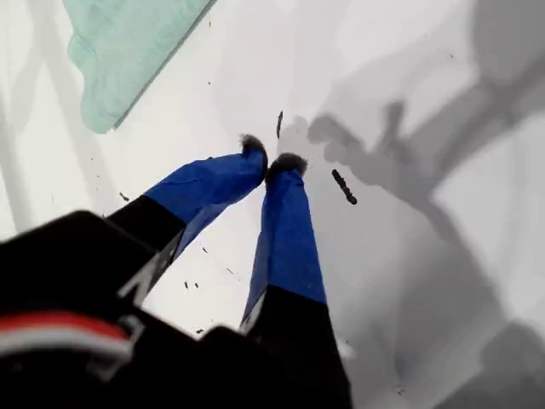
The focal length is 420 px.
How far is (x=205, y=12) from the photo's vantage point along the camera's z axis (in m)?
0.20

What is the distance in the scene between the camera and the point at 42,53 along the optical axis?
354 mm

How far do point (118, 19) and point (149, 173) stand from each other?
0.300ft

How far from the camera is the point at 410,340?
0.16 m

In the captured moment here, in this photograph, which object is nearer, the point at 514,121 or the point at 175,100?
the point at 514,121

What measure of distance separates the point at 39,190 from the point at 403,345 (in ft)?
1.22

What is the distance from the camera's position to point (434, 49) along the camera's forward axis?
0.442 feet

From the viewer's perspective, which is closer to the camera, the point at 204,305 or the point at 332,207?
the point at 332,207

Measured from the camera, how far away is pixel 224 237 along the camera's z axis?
22.3 centimetres

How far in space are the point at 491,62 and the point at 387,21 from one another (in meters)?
0.04

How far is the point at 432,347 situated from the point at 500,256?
4.3 centimetres

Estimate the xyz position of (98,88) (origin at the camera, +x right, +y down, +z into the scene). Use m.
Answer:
(-0.111, -0.075, 0.272)

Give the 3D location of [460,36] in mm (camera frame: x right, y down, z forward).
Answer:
(58, -52, 129)

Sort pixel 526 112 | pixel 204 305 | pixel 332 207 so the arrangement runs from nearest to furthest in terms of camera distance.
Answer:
pixel 526 112
pixel 332 207
pixel 204 305

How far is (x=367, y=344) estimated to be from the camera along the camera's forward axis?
171 millimetres

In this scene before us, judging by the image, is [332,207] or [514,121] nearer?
[514,121]

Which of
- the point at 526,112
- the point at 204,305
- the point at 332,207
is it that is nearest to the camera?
the point at 526,112

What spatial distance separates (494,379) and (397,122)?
9.2 centimetres

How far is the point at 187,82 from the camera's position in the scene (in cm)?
22.1

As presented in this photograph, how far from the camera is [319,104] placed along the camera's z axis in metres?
0.17

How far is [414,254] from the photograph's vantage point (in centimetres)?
15.1

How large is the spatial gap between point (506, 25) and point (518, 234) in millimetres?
61

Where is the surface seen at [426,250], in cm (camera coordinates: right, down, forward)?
(5.5, 1.6, 14.8)
